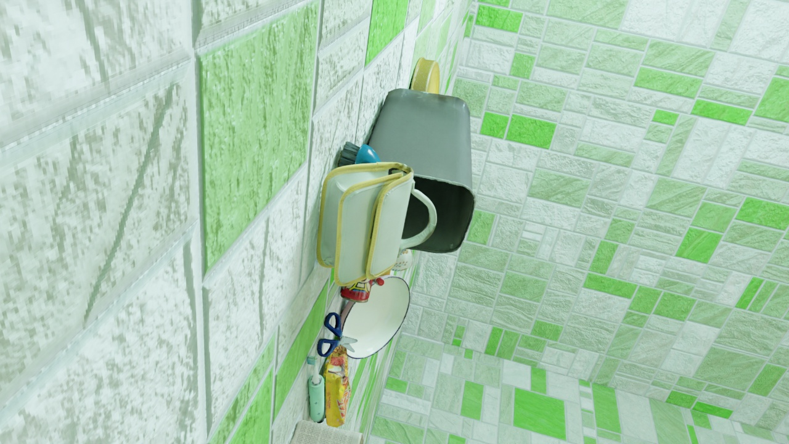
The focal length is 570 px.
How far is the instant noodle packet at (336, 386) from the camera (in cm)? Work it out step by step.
Edges: (335, 349), (339, 426)
Actual size across the line of sight ~ 14.7 cm
Apparent size = sqrt((339 - 335)**2 + (426 - 349)**2) = 77 px
Depth = focal length * actual size / apparent size = 570 * 14.7 / 77 = 108.8 cm
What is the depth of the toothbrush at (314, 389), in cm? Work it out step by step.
Edges: (314, 355), (318, 422)
Actual size across the line of sight ~ 11.5 cm
Apparent size = sqrt((318 - 314)**2 + (422 - 355)**2) = 67 px
Depth = focal length * actual size / apparent size = 570 * 11.5 / 67 = 97.8 cm
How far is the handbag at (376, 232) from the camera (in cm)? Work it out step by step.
Edges: (376, 162), (376, 278)
Actual size across the line of sight ~ 15.7 cm
Apparent size = 278 - 162 = 116 px
Depth = focal length * actual size / apparent size = 570 * 15.7 / 116 = 77.1 cm
